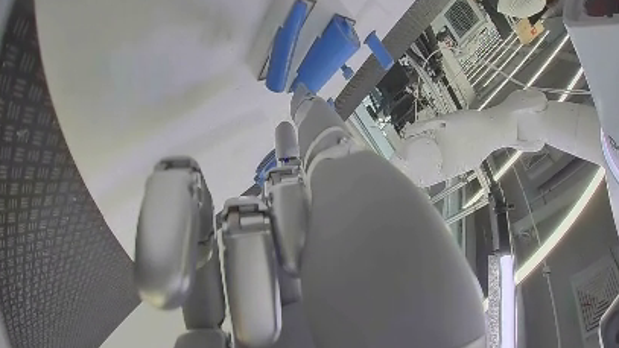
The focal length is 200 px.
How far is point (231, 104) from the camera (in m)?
0.146
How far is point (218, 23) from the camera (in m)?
0.083
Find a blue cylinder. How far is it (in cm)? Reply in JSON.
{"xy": [338, 41], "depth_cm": 13.3}
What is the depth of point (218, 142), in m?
0.167
